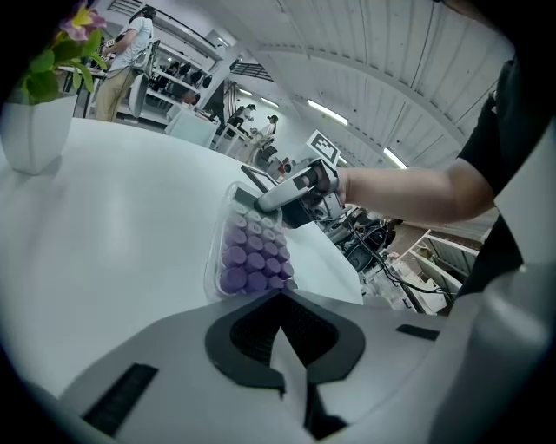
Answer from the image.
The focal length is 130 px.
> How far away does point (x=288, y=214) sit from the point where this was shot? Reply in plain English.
The depth of point (x=288, y=214) is 24 centimeters.
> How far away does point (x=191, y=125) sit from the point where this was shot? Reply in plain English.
The depth of point (x=191, y=125) is 142 centimeters.
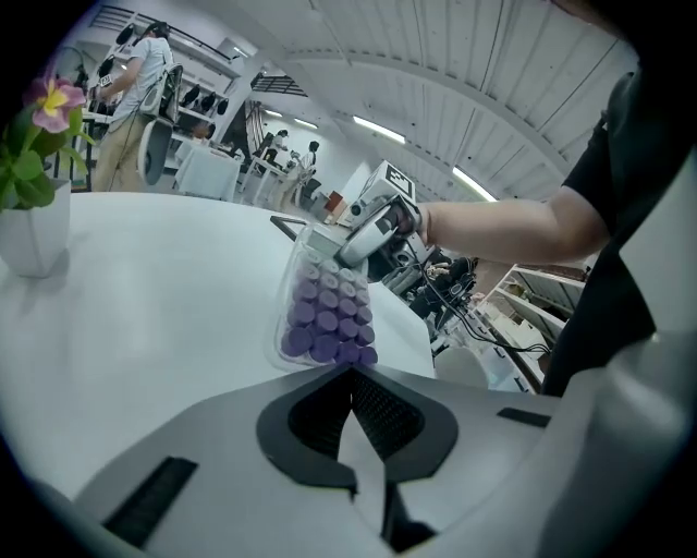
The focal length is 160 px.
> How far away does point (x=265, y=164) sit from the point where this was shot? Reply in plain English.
The depth of point (x=265, y=164) is 243 centimeters.
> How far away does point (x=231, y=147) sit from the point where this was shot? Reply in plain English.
The depth of point (x=231, y=147) is 208 centimeters.
